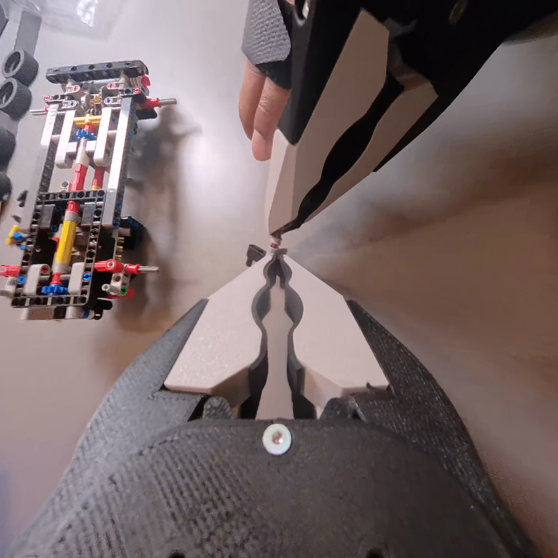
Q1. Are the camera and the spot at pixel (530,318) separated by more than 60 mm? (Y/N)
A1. Y

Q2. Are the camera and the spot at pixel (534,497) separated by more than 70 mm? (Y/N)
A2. Y

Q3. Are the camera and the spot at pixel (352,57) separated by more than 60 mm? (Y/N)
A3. Y

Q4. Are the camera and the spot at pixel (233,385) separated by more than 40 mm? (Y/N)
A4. Y

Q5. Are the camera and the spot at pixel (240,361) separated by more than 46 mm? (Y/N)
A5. Y

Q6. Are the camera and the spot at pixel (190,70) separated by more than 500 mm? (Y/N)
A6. N

